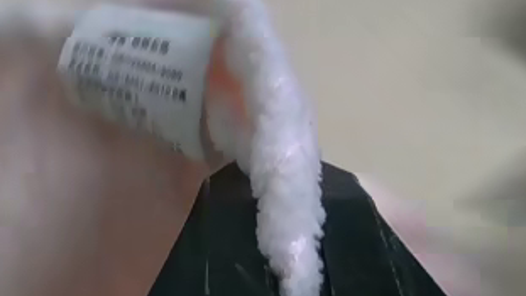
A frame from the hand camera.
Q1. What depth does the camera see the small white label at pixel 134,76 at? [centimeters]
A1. 9.6 cm.

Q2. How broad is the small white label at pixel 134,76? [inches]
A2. 0.7 in.

